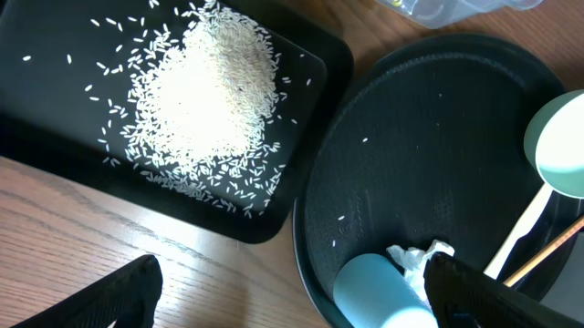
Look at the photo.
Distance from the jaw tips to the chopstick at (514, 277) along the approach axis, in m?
0.189 m
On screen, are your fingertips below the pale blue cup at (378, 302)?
No
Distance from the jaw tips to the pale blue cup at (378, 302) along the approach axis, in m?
0.097 m
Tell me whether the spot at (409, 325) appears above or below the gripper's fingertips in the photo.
Below
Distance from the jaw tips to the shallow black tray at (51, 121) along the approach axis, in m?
0.156 m
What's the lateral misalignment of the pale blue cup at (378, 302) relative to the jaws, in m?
0.069 m to the right
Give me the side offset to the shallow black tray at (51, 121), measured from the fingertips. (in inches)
7.7 in to the left
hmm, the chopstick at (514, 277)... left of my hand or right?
Right
